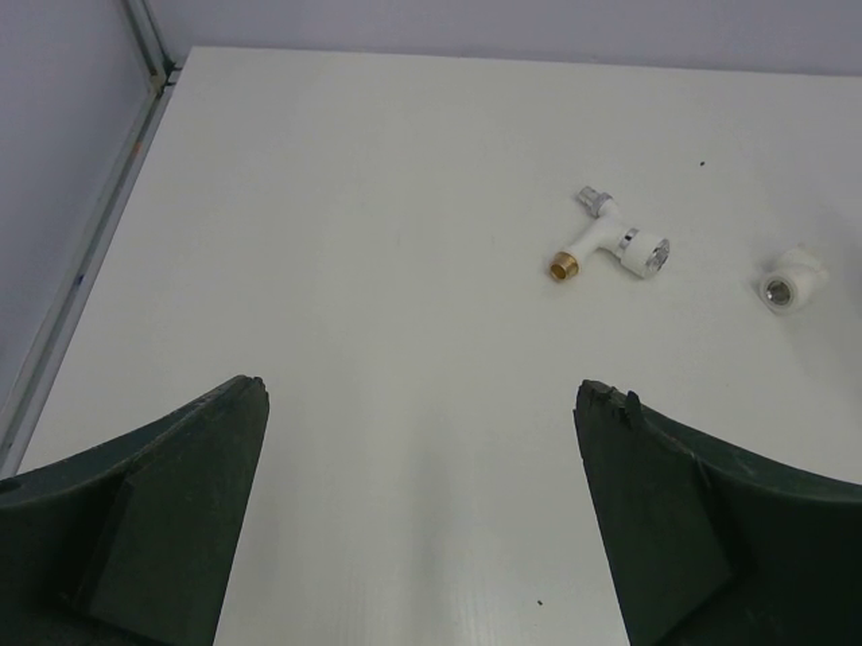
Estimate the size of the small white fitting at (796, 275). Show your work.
Actual span: about 5.6 cm
Opposite edges: (767, 306), (815, 257)
Span in the image = sqrt((815 - 767)^2 + (306 - 257)^2) = 69 px
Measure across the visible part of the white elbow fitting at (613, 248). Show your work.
Actual span: about 7.5 cm
Opposite edges: (579, 235), (661, 267)
Span in the image = sqrt((661 - 579)^2 + (267 - 235)^2) = 88 px
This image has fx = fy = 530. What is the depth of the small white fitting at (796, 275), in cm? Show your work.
Distance from the camera = focal length * actual span / span in the image = 530 * 5.6 / 69 = 43.0 cm
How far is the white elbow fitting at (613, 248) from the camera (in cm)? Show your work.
Distance from the camera = focal length * actual span / span in the image = 530 * 7.5 / 88 = 45.2 cm
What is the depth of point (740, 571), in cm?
7.3
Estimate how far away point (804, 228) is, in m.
0.513
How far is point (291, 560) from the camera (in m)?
0.332
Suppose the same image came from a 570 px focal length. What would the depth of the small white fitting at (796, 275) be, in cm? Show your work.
Distance from the camera = focal length * actual span / span in the image = 570 * 5.6 / 69 = 46.3 cm
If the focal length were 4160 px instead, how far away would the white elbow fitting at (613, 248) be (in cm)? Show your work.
Distance from the camera = focal length * actual span / span in the image = 4160 * 7.5 / 88 = 354.5 cm
